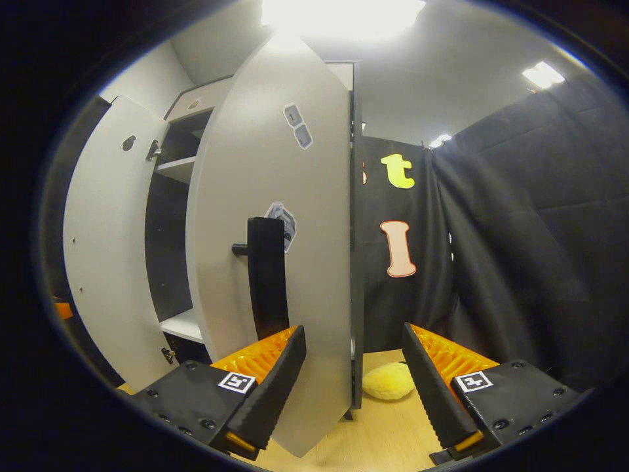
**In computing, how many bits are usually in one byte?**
One byte usually has eight bits.

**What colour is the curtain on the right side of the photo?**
The curtain is black.

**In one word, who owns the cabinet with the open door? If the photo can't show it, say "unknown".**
Unknown

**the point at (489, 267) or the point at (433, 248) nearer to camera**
The point at (489, 267)

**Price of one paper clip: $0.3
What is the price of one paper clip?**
One paper clip costs $0.3.

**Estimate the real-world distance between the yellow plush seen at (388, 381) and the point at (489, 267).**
About 0.633 metres

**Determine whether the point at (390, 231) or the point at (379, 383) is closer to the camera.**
The point at (379, 383)

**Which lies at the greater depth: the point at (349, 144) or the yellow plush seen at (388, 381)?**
The yellow plush seen at (388, 381)

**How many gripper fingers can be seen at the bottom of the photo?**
There are two gripper fingers.

